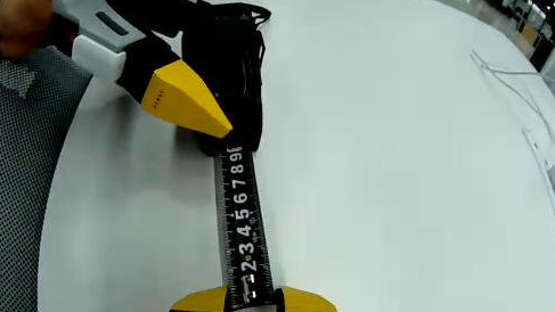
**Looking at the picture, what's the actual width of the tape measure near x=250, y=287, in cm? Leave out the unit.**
2.2

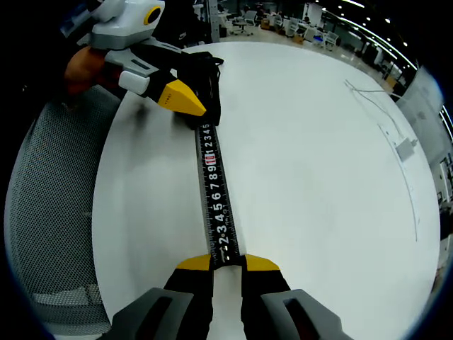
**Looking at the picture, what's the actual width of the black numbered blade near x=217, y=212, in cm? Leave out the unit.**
2.2

